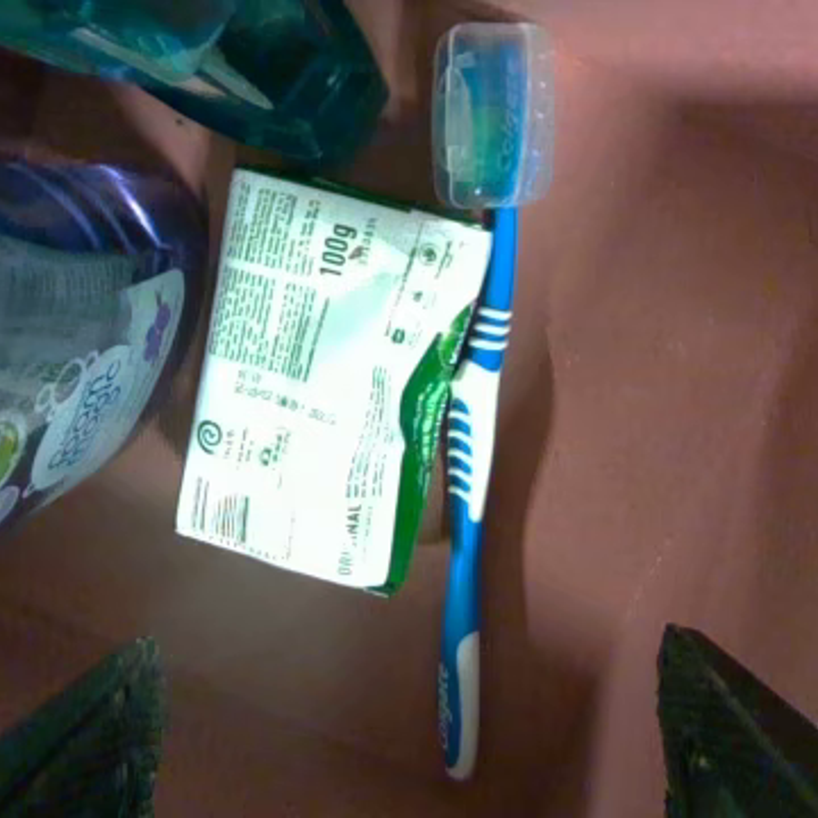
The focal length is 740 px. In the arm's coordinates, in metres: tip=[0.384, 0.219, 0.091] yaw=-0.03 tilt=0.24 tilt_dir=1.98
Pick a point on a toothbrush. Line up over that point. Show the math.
Toothbrush: at (478, 376)
Where the gripper would land: (420, 491)
Gap right in the picture ≈ 0.012 m
Gap up in the picture ≈ 0.026 m
Picture right, in the arm's axes = (cos(yaw), sin(yaw)) = (cos(-0.03), sin(-0.03)) = (1.000, -0.030)
Picture up, in the arm's axes = (-sin(yaw), cos(yaw)) = (0.030, 1.000)
Move = gap right × picture right + gap up × picture up = 0.012 × (1.000, -0.030) + 0.026 × (0.030, 1.000) = (0.013, 0.026) m
Target = tip + move = (0.384, 0.219) + (0.013, 0.026) = (0.397, 0.245) m
Length of the move = √(0.013² + 0.026²) = 0.029 m
Lined up before the move (within 0.02 m)? 0.029 ≥ 0.02, so no
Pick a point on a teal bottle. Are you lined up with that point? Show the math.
Teal bottle: at (303, 101)
Where the gripper would land: (420, 491)
Gap right in the picture ≈ -0.021 m
Gap up in the picture ≈ 0.081 m
Picture right, in the arm's axes = (cos(yaw), sin(yaw)) = (cos(-0.03), sin(-0.03)) = (1.000, -0.030)
Picture up, in the arm's axes = (-sin(yaw), cos(yaw)) = (0.030, 1.000)
Move = gap right × picture right + gap up × picture up = -0.021 × (1.000, -0.030) + 0.081 × (0.030, 1.000) = (-0.019, 0.082) m
Target = tip + move = (0.384, 0.219) + (-0.019, 0.082) = (0.365, 0.301) m
Length of the move = √((-0.019)² + 0.082²) = 0.084 m
Lined up (within 0.02 m)? 0.084 ≥ 0.02, so no
